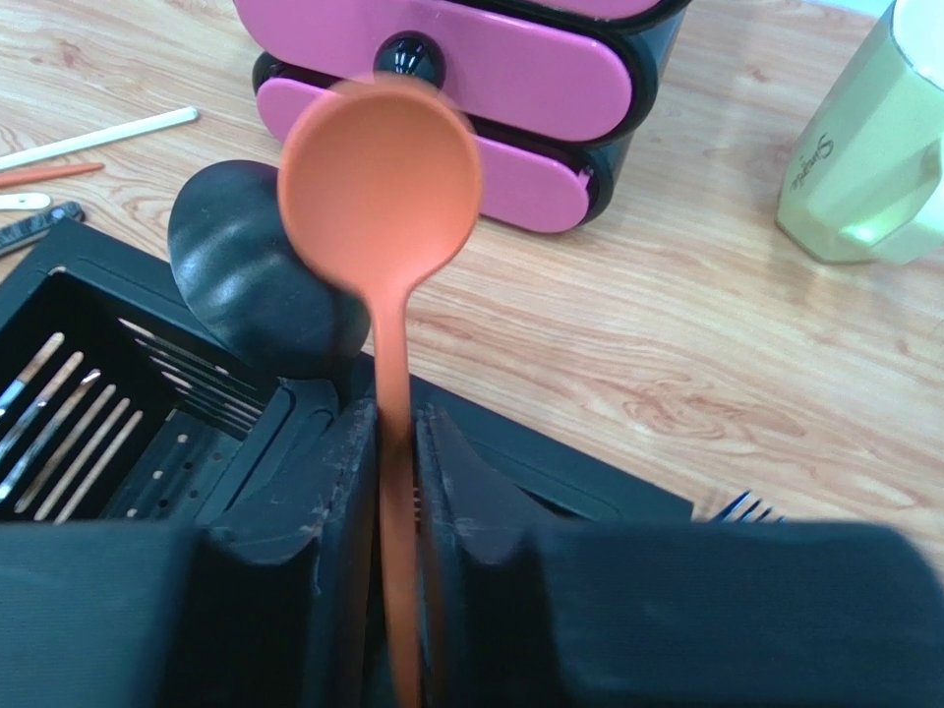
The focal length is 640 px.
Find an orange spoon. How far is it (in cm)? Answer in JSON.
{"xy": [379, 192], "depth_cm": 12.1}
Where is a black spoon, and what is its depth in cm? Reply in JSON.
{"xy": [249, 287], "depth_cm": 13.4}
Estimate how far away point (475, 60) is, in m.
0.263
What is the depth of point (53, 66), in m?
0.404
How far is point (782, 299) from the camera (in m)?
0.326
